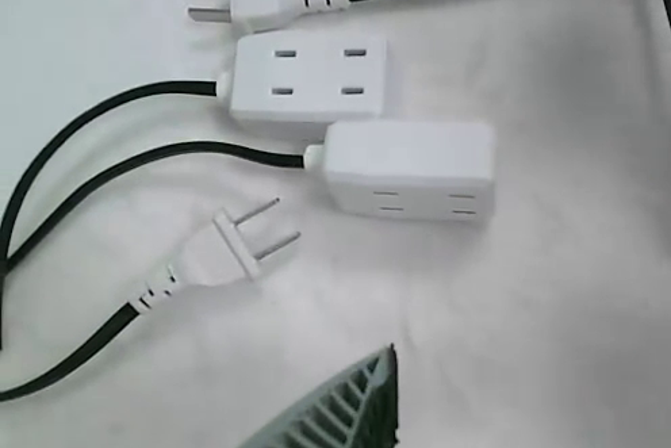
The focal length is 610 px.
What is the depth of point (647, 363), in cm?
17.2
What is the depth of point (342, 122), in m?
0.165
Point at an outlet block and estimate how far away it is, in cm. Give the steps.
Location: (407, 171)
Opposite edges: (318, 166), (492, 173)
Span in pixels = √((492 - 318)² + (173 - 166)²) = 174 px
Real span ≈ 4.6 cm
Depth = focal length × real span / span in pixels = 610 × 4.6 / 174 = 16.1 cm
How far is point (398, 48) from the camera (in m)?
0.189
